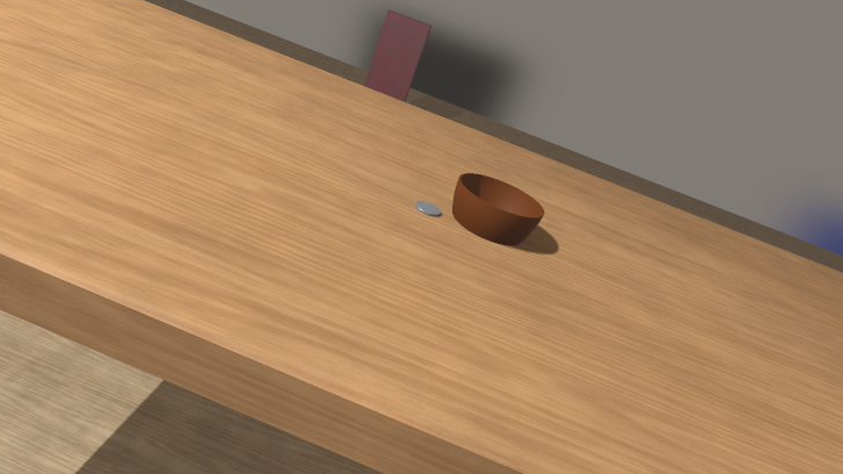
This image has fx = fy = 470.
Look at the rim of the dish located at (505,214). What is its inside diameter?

6.3 centimeters.

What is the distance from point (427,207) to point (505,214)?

5.6 centimeters.

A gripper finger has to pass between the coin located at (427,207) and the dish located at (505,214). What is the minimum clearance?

1.0 centimeters.

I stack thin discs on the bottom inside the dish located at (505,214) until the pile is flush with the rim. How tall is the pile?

2.1 centimeters.

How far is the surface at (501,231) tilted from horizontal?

77 degrees.

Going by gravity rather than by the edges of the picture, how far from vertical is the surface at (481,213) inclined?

7 degrees.

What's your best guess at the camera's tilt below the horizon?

25 degrees.

